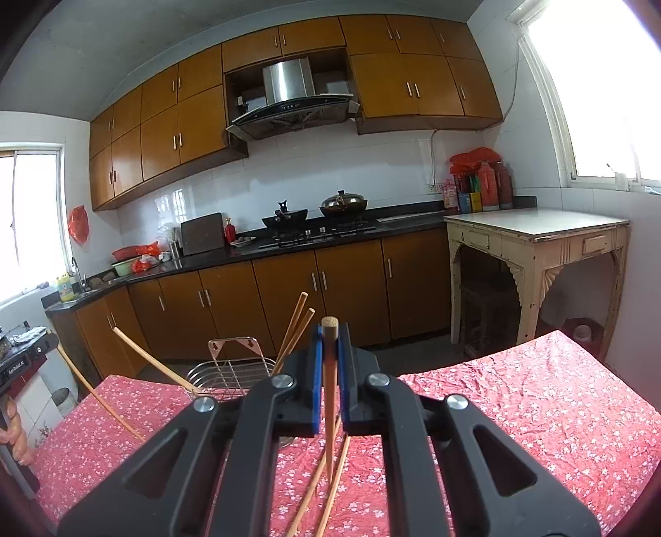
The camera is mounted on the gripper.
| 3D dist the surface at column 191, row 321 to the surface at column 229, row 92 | 169 cm |
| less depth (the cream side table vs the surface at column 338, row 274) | the cream side table |
